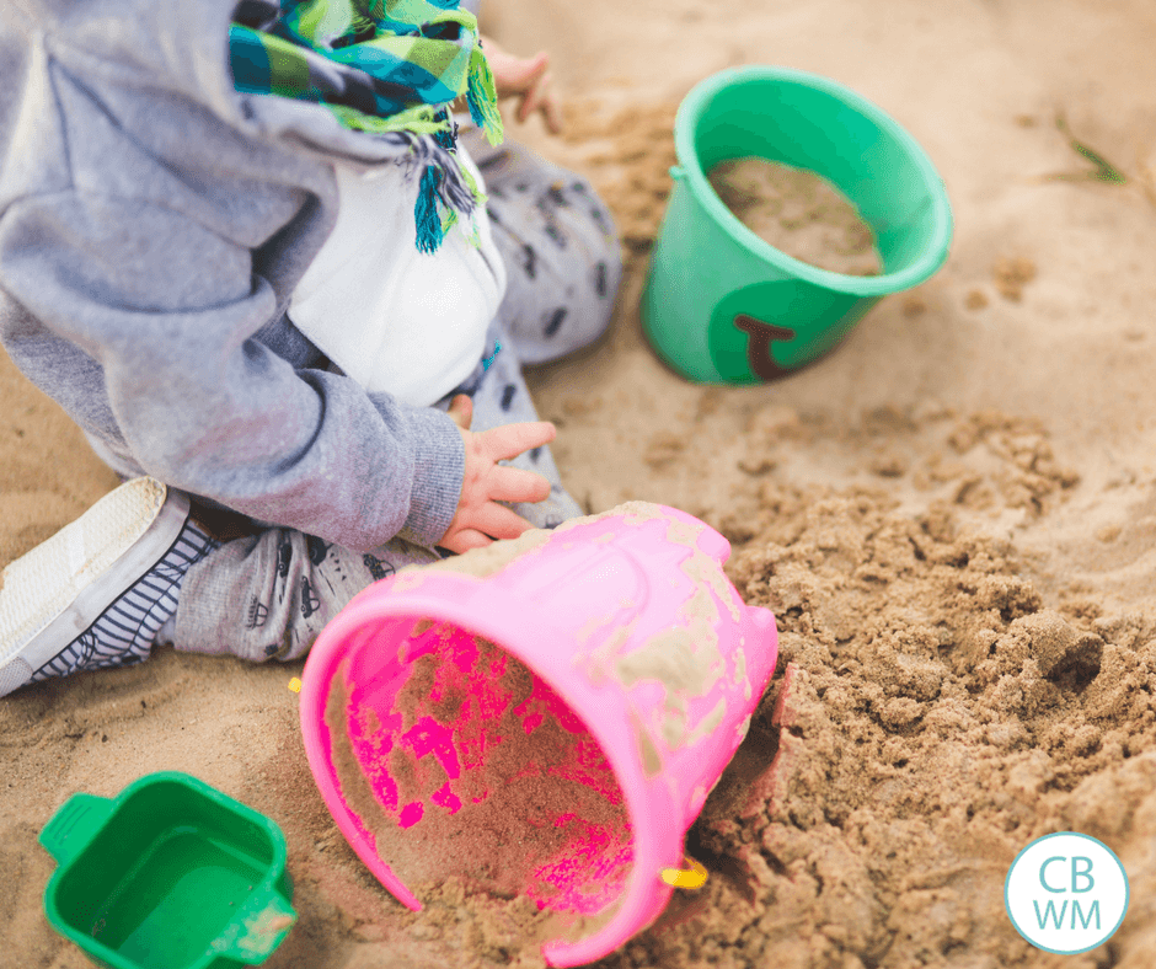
The green sand bucket at x=745, y=273 is approximately 18.0 cm in width.
The depth of the green sand bucket at x=745, y=273 is 54.8 cm.
